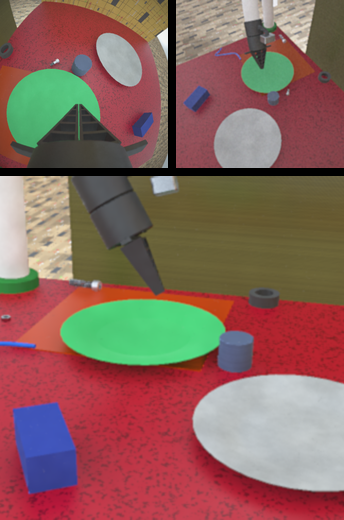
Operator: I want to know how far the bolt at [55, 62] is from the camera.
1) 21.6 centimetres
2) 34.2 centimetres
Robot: 1
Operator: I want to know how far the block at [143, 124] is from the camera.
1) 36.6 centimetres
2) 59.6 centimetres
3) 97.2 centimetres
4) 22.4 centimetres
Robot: 4
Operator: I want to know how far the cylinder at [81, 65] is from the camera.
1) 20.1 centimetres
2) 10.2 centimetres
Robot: 1
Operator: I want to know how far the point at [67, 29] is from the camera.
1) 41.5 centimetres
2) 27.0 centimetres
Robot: 2
